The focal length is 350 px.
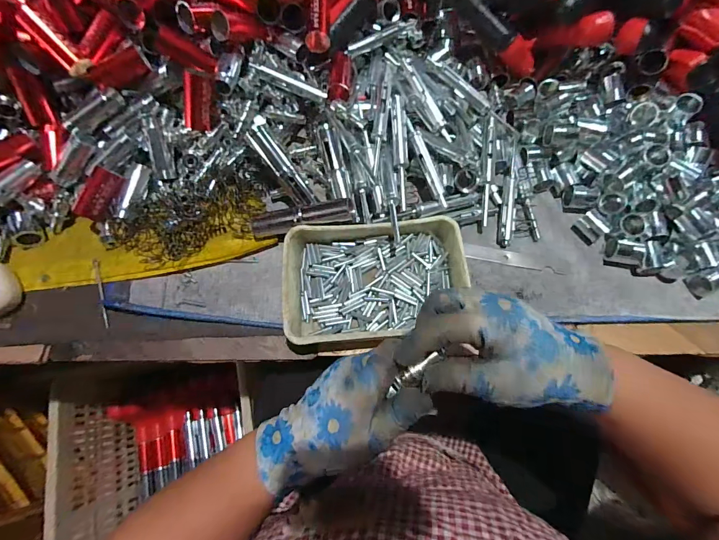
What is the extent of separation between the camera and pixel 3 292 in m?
0.419

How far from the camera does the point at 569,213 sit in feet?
1.495

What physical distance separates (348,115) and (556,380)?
1.220 feet

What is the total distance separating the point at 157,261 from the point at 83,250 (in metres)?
0.101

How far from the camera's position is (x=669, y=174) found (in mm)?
414

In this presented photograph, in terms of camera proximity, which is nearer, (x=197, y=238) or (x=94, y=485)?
(x=197, y=238)

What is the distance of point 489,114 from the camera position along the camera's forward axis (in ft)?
1.532

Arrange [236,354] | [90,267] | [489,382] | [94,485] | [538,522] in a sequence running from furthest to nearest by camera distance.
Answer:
1. [94,485]
2. [90,267]
3. [236,354]
4. [538,522]
5. [489,382]

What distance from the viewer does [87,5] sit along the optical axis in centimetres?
44.8

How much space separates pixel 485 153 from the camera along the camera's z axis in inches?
17.82

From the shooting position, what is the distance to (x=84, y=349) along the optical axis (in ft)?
1.353

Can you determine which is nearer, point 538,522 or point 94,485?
point 538,522

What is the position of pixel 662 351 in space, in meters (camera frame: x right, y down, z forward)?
(0.356, 0.096, 0.402)

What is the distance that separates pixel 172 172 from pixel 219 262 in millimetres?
133

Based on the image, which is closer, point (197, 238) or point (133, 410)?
point (197, 238)

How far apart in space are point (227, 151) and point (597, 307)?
0.490 metres

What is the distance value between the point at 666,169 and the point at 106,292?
2.251 ft

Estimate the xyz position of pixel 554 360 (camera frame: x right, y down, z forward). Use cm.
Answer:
(12.7, 5.9, 22.5)

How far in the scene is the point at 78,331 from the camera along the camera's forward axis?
1.374 ft

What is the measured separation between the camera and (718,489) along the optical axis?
0.249 m

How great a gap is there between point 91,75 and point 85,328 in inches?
11.61

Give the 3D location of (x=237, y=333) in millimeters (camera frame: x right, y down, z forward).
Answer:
(-141, 73, 413)

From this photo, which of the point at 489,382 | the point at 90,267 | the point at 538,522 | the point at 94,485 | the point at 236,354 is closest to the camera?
the point at 489,382
